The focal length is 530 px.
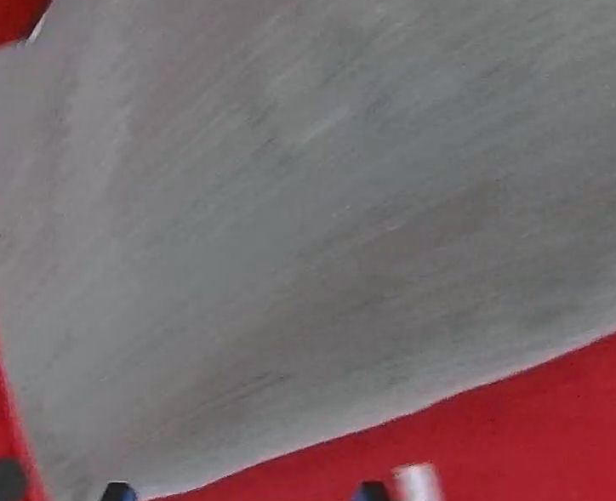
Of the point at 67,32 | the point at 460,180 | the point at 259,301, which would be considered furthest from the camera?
the point at 67,32

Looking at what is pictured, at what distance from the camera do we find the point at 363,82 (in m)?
0.12

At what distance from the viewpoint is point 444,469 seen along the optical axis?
11.8cm

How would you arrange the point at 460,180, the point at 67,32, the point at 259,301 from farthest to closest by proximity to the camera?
1. the point at 67,32
2. the point at 259,301
3. the point at 460,180

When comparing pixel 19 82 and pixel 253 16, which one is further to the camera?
pixel 19 82

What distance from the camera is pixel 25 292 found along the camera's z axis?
22.2cm

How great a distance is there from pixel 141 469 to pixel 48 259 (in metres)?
0.10

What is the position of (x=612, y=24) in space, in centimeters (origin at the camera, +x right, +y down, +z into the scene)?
(6.1, -4.8, 8.6)

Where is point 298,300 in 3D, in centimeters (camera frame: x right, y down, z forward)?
(-0.2, 1.3, 13.1)

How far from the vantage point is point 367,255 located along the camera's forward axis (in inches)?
4.70

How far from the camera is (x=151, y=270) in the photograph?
166mm

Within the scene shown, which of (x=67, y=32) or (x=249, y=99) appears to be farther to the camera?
(x=67, y=32)

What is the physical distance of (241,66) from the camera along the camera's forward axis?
0.471ft

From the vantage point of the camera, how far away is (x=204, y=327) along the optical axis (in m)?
0.15

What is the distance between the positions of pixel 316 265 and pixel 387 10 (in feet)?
0.21

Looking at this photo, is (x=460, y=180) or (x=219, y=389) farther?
(x=219, y=389)

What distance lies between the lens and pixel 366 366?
4.65 inches

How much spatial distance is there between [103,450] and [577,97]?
19.3 centimetres

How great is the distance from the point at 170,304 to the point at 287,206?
5.3 centimetres

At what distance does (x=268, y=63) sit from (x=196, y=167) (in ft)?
0.13

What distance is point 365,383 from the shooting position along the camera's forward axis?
0.12m

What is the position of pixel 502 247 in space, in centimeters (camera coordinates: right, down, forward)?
(3.9, -0.2, 10.1)

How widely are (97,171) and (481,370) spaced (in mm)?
154
